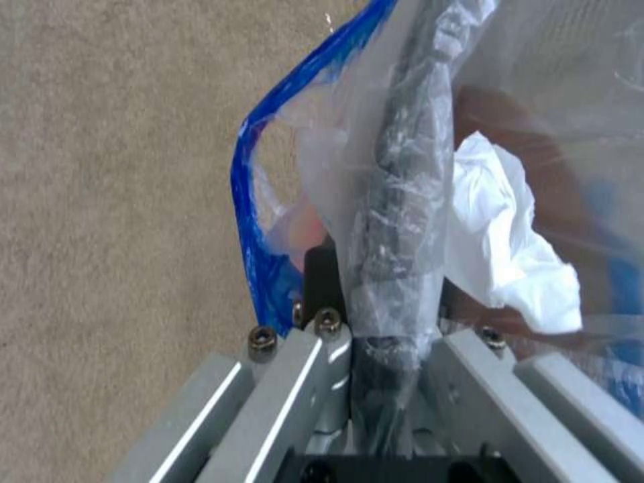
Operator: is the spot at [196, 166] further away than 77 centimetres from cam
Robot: No.
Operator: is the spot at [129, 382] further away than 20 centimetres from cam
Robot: Yes.
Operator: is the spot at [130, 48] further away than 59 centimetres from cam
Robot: No.
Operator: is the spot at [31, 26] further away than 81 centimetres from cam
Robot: No.
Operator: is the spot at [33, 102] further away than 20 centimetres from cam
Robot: Yes.
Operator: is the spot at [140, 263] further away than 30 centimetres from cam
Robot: Yes.
